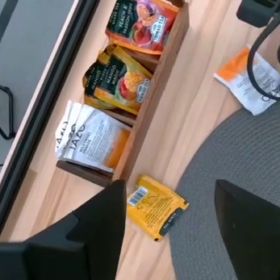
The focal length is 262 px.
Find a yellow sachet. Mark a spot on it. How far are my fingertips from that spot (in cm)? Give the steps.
Where the fingertips would meet: pixel (172, 193), depth ≈ 11.0 cm
Yellow sachet: pixel (158, 207), depth ≈ 32.9 cm
Forward = object depth − fingertip depth = 32.9 − 11.0 = 21.9 cm
Right of the fingertips ≈ 0.3 cm
Down from the fingertips ≈ 5.6 cm
Distance = √(forward² + right² + down²) = √(21.9² + 0.3² + 5.6²) = 22.6 cm
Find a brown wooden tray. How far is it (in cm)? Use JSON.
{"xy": [132, 139], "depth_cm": 30.2}
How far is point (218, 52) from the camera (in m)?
0.345
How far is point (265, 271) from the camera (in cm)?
6.9
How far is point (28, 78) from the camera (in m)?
1.344
